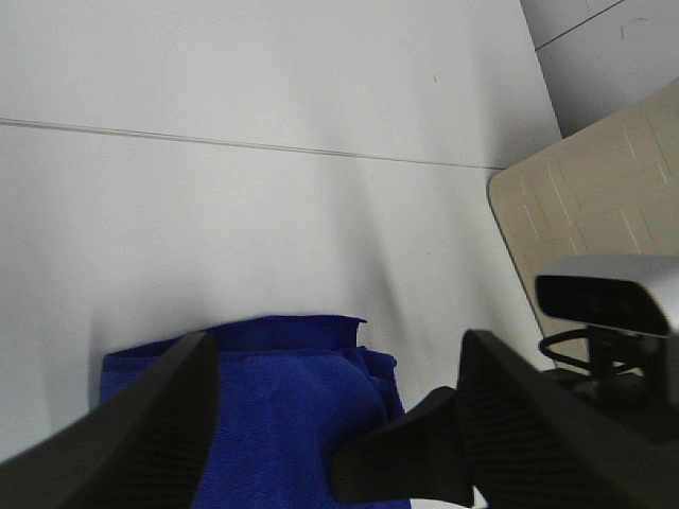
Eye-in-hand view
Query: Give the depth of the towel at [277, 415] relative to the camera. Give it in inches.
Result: Approx. 10 inches.
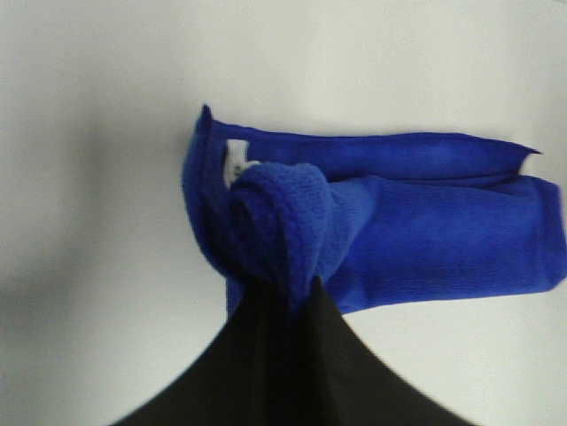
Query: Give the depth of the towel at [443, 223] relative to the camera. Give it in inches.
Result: Approx. 11 inches.
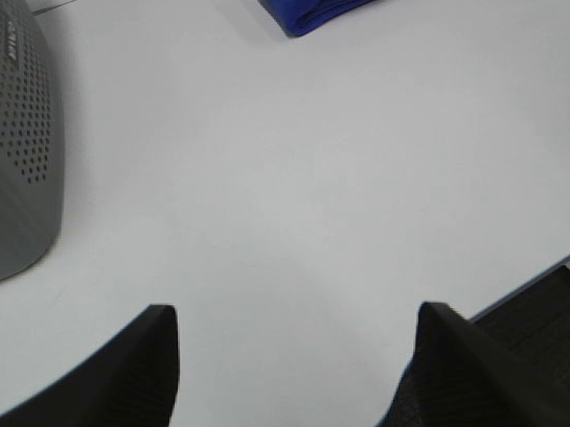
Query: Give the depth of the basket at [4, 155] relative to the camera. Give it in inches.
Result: Approx. 14 inches.
